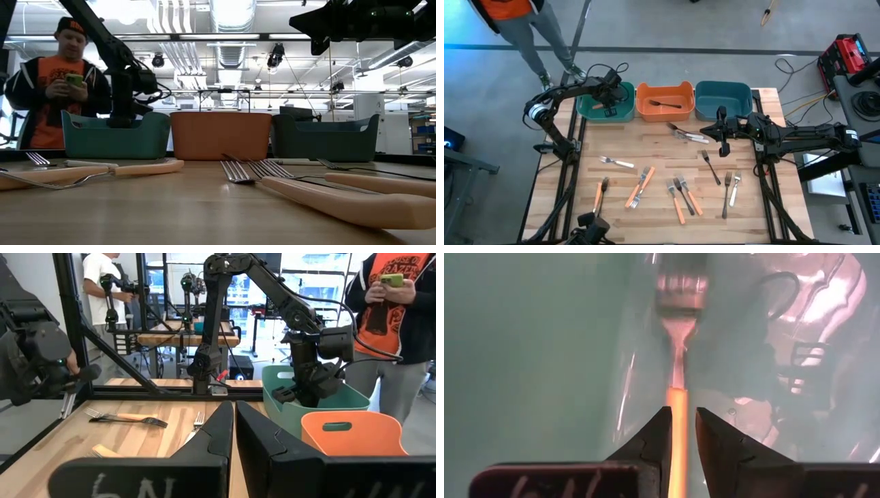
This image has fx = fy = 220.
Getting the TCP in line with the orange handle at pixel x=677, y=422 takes 0.1 in to the left and 0.2 in down.
